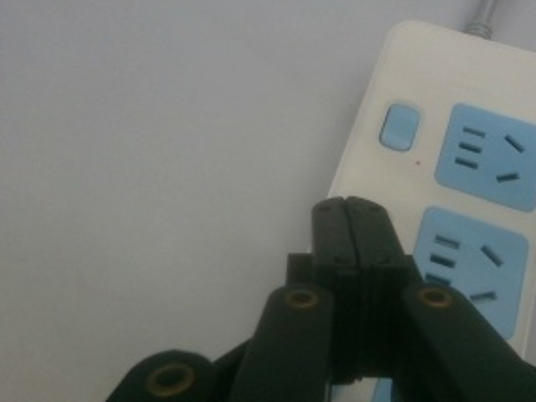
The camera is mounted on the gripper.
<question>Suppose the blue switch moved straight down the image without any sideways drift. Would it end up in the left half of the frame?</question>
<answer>no</answer>
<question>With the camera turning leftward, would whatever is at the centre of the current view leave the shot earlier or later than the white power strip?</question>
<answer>later</answer>
